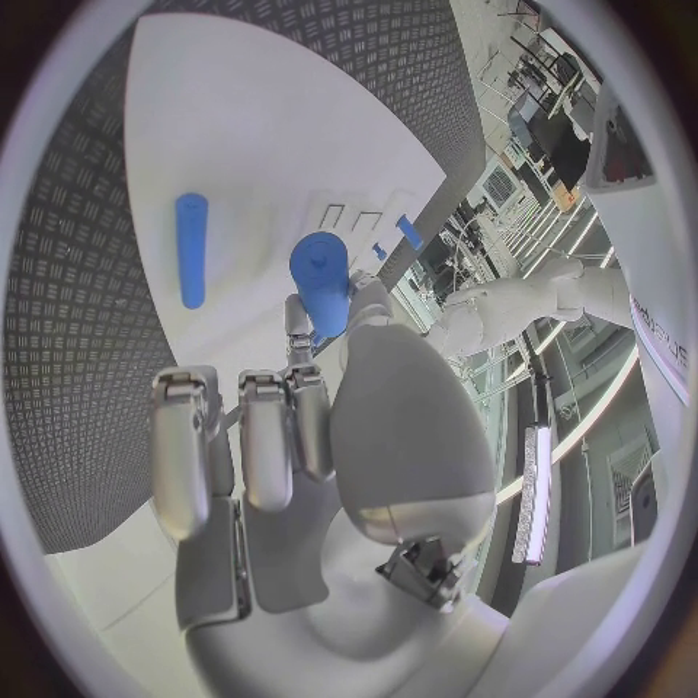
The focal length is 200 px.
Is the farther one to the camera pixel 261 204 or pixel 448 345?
pixel 448 345

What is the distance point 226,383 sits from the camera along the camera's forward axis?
0.767 feet

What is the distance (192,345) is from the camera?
13.5 cm

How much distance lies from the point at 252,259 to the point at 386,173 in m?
0.140

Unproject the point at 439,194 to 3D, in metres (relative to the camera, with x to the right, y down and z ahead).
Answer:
(0.194, -0.246, 0.314)

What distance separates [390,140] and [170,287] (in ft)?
0.601

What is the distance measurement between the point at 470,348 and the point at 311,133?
0.375 meters

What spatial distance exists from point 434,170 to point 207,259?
0.294 m

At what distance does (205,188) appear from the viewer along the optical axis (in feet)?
0.220

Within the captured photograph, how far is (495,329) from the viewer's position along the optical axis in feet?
1.019

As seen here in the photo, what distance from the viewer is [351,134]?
10.0 centimetres

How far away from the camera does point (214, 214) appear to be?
80mm

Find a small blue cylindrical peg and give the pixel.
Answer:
(320, 281)

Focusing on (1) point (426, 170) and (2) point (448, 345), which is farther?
(2) point (448, 345)

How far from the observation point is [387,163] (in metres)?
0.147

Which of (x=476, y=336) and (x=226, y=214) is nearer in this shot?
(x=226, y=214)

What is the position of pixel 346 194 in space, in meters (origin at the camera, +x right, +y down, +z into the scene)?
(0.004, -0.104, 0.145)

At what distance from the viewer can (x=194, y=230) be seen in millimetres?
63
